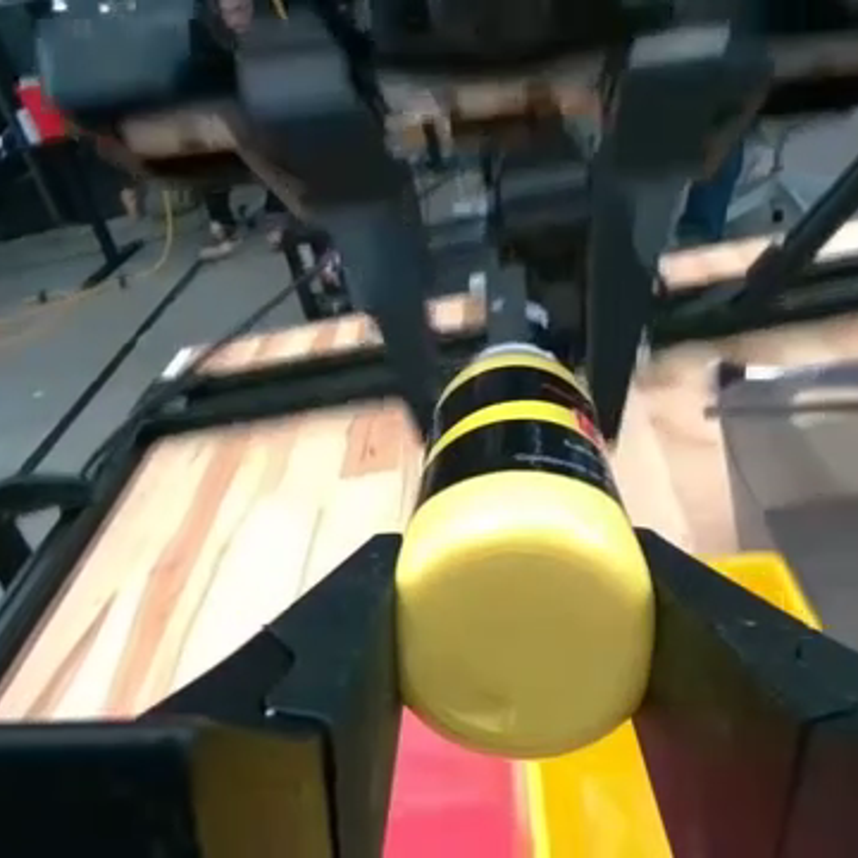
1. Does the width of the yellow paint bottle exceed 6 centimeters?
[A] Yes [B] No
B
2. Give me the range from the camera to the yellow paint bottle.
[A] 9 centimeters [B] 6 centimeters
A
